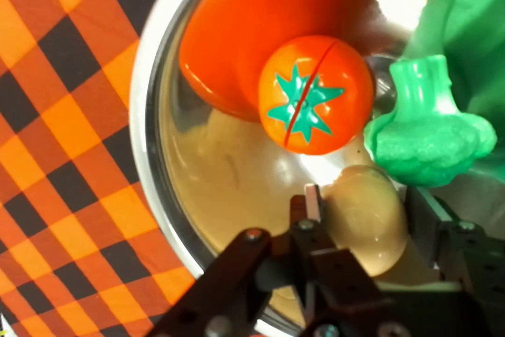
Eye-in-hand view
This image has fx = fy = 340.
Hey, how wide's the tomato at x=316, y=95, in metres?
0.056 m
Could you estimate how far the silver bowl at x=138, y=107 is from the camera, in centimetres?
14.6 cm
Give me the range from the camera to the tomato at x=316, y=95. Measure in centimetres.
15.5 cm
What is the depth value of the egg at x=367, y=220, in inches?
5.7 in
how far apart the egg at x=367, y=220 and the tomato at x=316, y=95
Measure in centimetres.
6.0 cm
